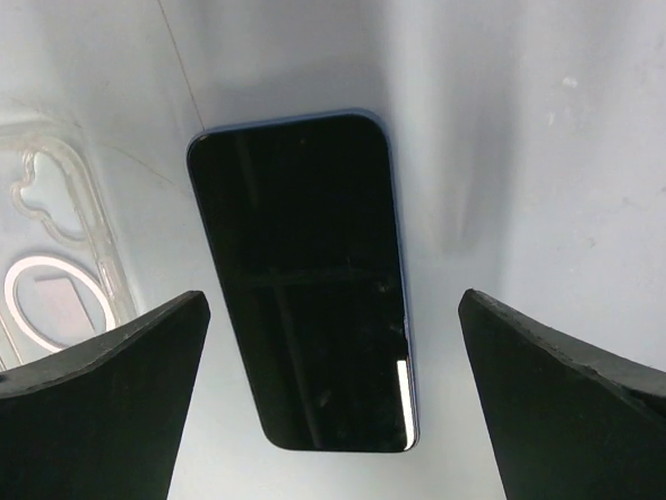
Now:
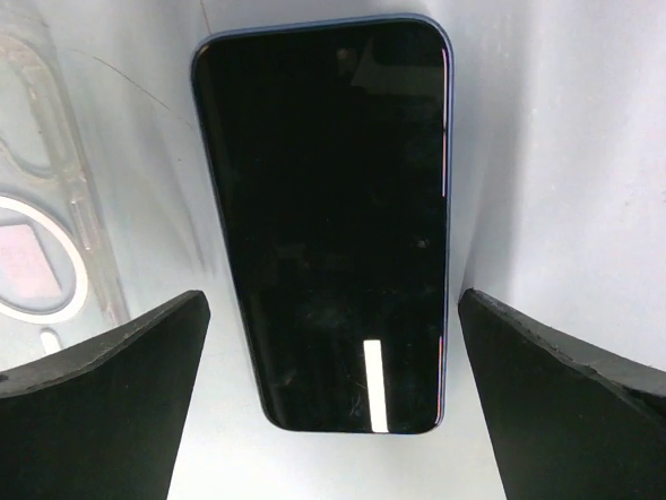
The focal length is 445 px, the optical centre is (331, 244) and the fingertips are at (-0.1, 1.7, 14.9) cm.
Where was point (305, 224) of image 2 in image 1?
[286, 274]
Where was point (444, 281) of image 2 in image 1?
[405, 318]
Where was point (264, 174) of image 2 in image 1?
[249, 235]
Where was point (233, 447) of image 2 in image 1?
[242, 464]
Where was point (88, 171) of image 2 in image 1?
[113, 235]
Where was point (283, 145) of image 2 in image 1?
[263, 212]
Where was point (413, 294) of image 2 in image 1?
[380, 331]
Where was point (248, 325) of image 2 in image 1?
[246, 358]
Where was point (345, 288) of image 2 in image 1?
[324, 326]
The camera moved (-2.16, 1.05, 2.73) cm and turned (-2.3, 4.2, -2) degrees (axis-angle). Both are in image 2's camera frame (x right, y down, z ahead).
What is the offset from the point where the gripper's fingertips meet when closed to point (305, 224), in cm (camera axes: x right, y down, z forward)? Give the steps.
Same point in image 1: (286, 274)
Lens distortion: small
Corrected for the turn = (286, 274) rotated by (2.3, -4.2, 2) degrees = (252, 254)
Shift in x = 252 - 305 = -53 px
Pixels from centre = 252 - 331 = -79 px
Depth = (focal length · move right - pixels from centre · move ahead) / shift = (445 · (-2.16) - (-79) · 2.73) / (-53) = (-961.2 - (-215.67)) / (-53) = -745.53 / (-53) = 14.1 cm
Right of the camera = (x - centre x) · depth / focal length = (305 - 331) · 14.1 / 445 = -0.8 cm
Down from the camera = (y - centre y) · depth / focal length = (224 - 244) · 14.1 / 445 = -0.6 cm
From the fingertips = (right, down, depth) - fingertips = (-0.8, -0.6, 14.1) - (-0.1, 1.7, 14.9) = (-0.7, -2.3, -0.8) cm
If I closed now, would that point be between the fingertips? no
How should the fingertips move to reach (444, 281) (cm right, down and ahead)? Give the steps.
Same point in image 1: (405, 318)
Lens distortion: small
Corrected for the turn = (405, 318) rotated by (2.3, -4.2, 2) degrees = (369, 301)
Shift in x = 369 - 444 = -75 px
Pixels from centre = 369 - 331 = 38 px
Depth = (focal length · move right - pixels from centre · move ahead) / shift = (445 · (-2.16) - 38 · 2.73) / (-75) = (-961.2 - 103.74) / (-75) = -1064.94 / (-75) = 14.2 cm
Right of the camera = (x - centre x) · depth / focal length = (444 - 331) · 14.2 / 445 = 3.6 cm
Down from the camera = (y - centre y) · depth / focal length = (281 - 244) · 14.2 / 445 = 1.2 cm
From the fingertips = (right, down, depth) - fingertips = (3.6, 1.2, 14.2) - (-0.1, 1.7, 14.9) = (3.7, -0.5, -0.7) cm
If I closed now, would that point be between the fingertips? maybe
